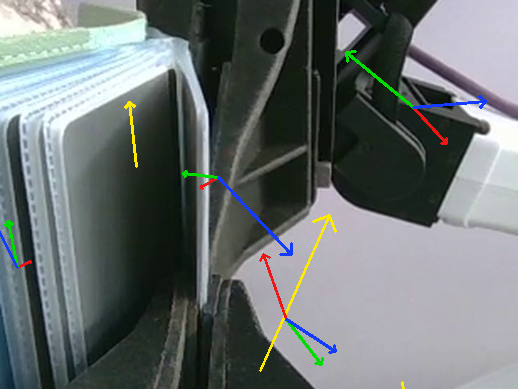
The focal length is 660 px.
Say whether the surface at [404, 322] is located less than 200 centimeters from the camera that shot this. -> yes
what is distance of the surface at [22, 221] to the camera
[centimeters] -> Looking through the camera, the surface at [22, 221] is about 10.9 centimeters away.
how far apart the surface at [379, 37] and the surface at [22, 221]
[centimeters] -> A straight line from the surface at [379, 37] to the surface at [22, 221] would be 23.0 centimeters long.
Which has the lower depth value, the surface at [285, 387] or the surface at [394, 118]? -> In the comparison between the surface at [285, 387] and the surface at [394, 118], the closer to the camera is the surface at [285, 387].
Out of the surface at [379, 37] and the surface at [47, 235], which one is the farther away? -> In terms of distance to the camera, between the surface at [379, 37] and the surface at [47, 235] the larger belongs to the surface at [379, 37].
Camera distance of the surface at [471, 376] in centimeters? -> The image puts the surface at [471, 376] at a depth of 76.0 centimeters.
